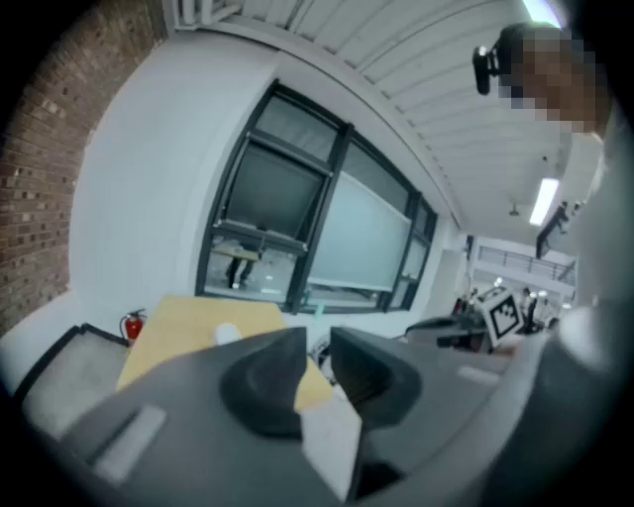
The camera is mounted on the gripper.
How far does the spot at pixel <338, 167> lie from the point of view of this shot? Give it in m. Estimated at 1.382 metres.
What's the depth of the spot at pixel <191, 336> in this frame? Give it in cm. About 39.0 centimetres from the camera.
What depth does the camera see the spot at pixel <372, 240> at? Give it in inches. About 74.7 inches from the camera.
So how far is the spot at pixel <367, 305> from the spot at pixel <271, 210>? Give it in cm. About 198.8 centimetres apart.
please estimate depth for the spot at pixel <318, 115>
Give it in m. That's 1.317 metres.
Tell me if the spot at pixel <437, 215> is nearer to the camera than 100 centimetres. No
